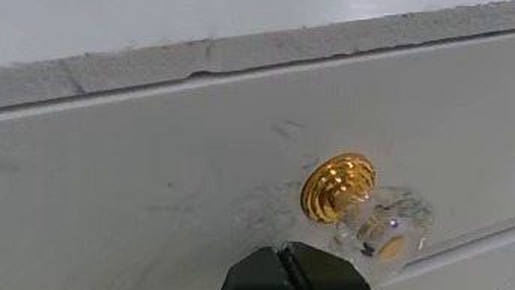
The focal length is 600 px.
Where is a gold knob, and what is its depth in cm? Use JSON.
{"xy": [343, 181], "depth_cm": 9.2}
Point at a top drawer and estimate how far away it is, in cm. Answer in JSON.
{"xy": [72, 230], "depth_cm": 7.8}
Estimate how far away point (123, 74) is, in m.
0.069
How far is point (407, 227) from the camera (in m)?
0.097
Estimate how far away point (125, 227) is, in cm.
8.2
